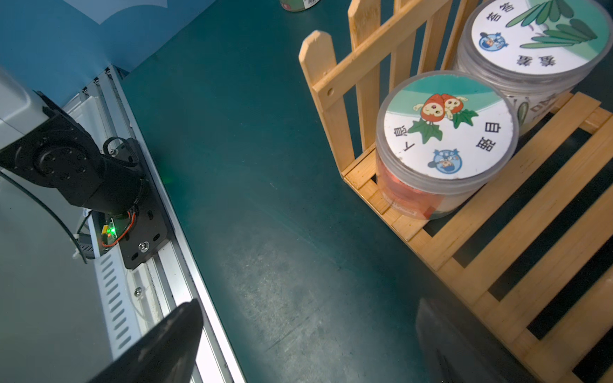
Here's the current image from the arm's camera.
- Let me check the distance from the surface at [56, 257] to the surface at [364, 47].
(a) 49 cm (b) 13 cm (c) 25 cm (d) 6 cm
- (a) 49 cm
- In three-dimensional space, how far apart are the surface at [280, 243] and the surface at [63, 65]?
(a) 29 cm (b) 56 cm
- (b) 56 cm
- What's nearer the camera in this picture, the surface at [280, 243] or the surface at [268, 70]?
(a) the surface at [280, 243] (b) the surface at [268, 70]
- (a) the surface at [280, 243]
- Camera-to-surface at [63, 319] range?
(a) 31 cm (b) 21 cm
- (a) 31 cm
- In this image, is the surface at [56, 257] over 66 cm away from the camera?
(a) Yes (b) No
- (b) No
- How far is the surface at [364, 47] from me, looking through this camera?
(a) 31 cm (b) 15 cm (c) 7 cm (d) 3 cm
- (b) 15 cm
